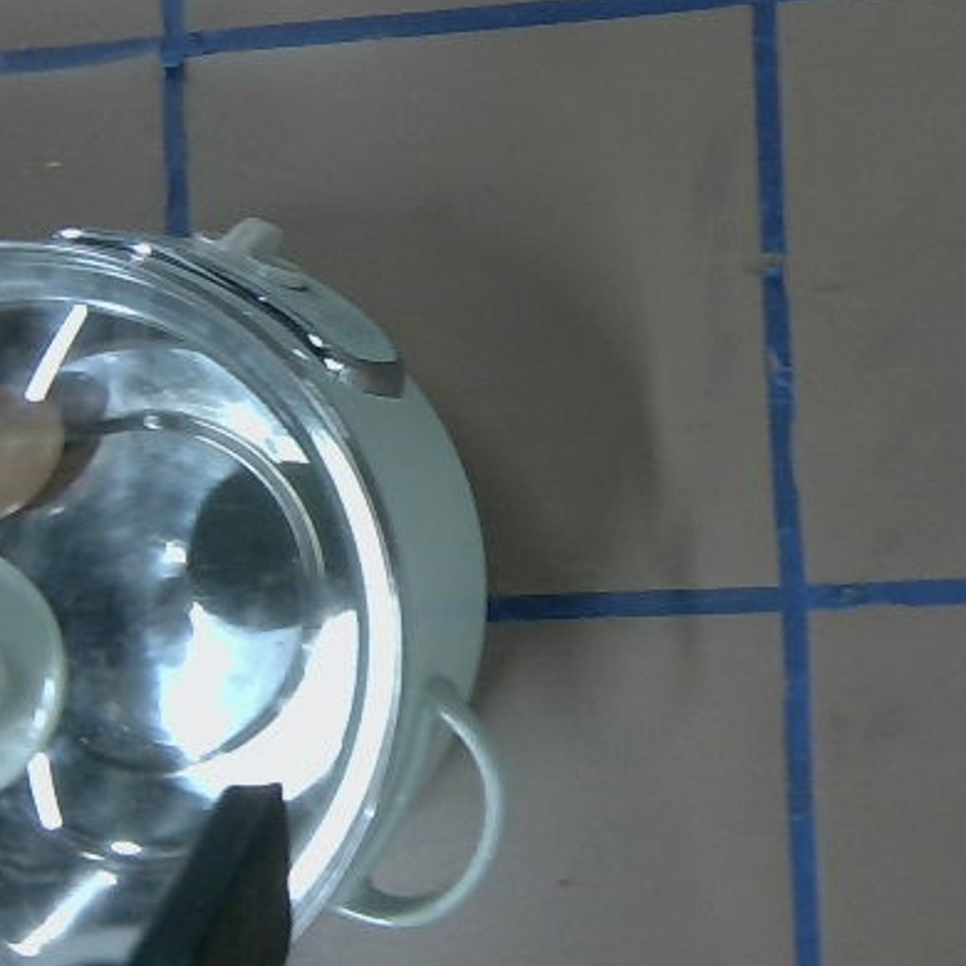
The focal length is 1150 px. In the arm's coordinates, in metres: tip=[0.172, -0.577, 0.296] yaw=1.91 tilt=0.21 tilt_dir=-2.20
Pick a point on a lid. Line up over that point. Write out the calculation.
Lid: pixel (75, 593)
Where the gripper would land: (669, 589)
Gap right in the picture ≈ -0.218 m
Gap up in the picture ≈ 0.006 m
Picture right, in the arm's axes = (cos(yaw), sin(yaw)) = (cos(1.91), sin(1.91)) = (-0.333, 0.943)
Picture up, in the arm's axes = (-sin(yaw), cos(yaw)) = (-0.943, -0.333)
Move = gap right * picture right + gap up * picture up = -0.218 * (-0.333, 0.943) + 0.006 * (-0.943, -0.333) = (0.067, -0.208) m
Goal = tip + move = (0.172, -0.577) + (0.067, -0.208) = (0.239, -0.785) m
Distance to move = sqrt(0.067^2 + (-0.208)^2) = 0.219 m
Lined up before the move (within 0.02 m)? 0.219 >= 0.02, so no
